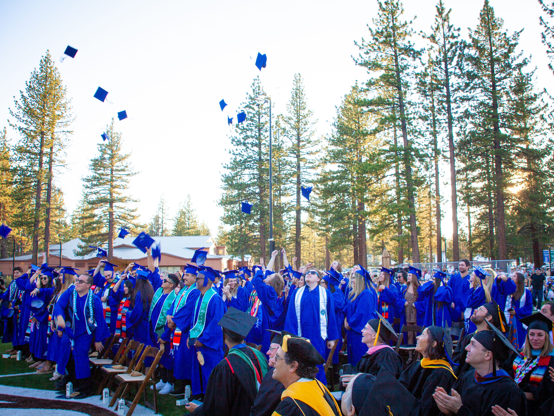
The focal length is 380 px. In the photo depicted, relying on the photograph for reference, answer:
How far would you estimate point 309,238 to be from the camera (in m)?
58.5

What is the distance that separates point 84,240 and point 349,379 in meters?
39.2

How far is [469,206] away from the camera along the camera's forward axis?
33058mm

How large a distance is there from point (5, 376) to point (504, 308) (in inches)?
414

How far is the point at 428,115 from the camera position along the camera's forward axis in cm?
2359

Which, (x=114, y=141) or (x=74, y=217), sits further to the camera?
(x=74, y=217)

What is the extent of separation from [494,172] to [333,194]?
1138 cm

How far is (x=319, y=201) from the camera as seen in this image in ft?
113

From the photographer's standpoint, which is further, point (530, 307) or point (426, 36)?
point (426, 36)

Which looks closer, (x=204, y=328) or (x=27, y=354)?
(x=204, y=328)

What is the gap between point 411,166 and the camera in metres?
23.3

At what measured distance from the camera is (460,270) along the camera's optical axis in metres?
8.11

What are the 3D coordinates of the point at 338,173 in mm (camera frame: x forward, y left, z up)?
(30359, -4970, 2756)

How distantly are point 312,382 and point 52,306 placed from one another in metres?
7.17

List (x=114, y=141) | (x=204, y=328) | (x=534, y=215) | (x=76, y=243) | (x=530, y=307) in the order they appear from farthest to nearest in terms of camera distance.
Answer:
1. (x=76, y=243)
2. (x=114, y=141)
3. (x=534, y=215)
4. (x=530, y=307)
5. (x=204, y=328)

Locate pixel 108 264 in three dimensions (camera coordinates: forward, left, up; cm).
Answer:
(886, 396, -133)

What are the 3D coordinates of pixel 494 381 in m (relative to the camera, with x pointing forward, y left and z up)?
(3.00, -1.75, -1.40)

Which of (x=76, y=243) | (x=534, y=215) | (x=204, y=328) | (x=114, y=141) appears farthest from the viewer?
(x=76, y=243)

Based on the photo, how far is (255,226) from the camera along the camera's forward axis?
31.2 metres

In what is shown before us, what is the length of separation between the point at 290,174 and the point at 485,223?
1943cm

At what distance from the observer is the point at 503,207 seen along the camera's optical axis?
2215 centimetres

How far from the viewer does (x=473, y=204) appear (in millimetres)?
30090

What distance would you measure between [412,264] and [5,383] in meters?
22.1
